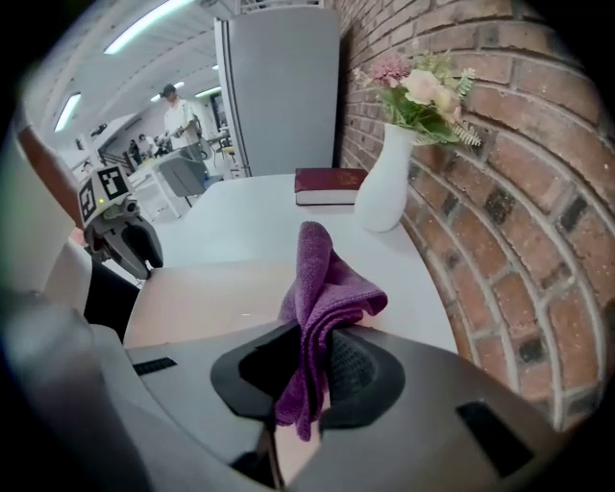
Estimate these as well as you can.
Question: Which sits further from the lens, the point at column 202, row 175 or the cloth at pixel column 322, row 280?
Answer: The point at column 202, row 175 is further.

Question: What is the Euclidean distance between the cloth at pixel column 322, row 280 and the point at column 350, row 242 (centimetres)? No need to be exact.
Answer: Close to 19 centimetres.

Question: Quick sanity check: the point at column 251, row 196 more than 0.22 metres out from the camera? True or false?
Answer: True

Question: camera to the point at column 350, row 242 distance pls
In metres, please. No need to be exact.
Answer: It's about 0.29 metres away.

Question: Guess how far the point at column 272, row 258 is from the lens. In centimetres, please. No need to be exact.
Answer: Around 27 centimetres.

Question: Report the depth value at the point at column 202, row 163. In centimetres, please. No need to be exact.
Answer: 103 centimetres or so.

